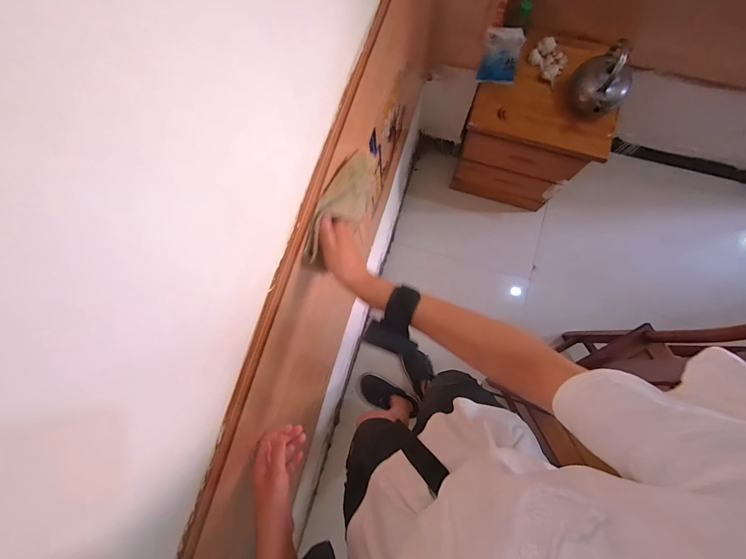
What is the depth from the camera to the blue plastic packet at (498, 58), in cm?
98.8
